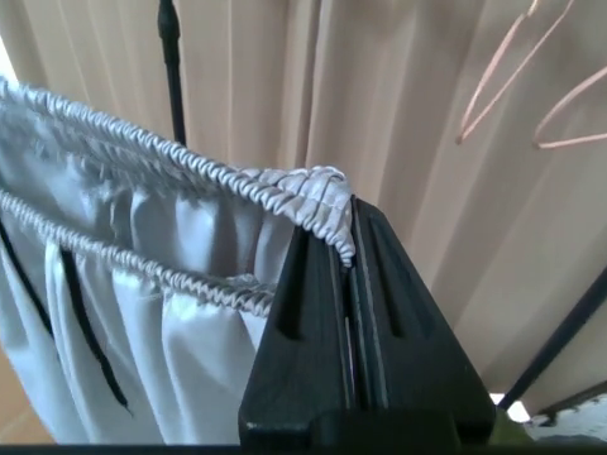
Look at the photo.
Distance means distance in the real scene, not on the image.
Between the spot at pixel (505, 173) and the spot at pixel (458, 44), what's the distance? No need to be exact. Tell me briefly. About 24cm, straight-line.
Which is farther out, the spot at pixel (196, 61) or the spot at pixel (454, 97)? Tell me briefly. My answer is the spot at pixel (196, 61).
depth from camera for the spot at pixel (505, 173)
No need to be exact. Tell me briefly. It's about 73cm away.
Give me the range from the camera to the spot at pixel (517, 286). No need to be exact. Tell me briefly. The depth is 87cm.
